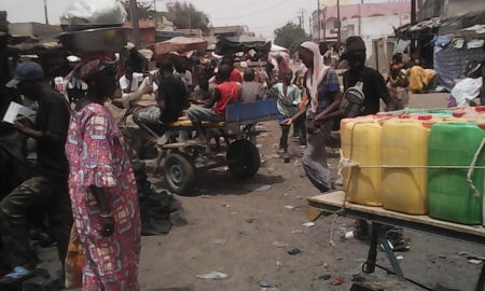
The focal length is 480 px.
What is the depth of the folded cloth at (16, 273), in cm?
420.7
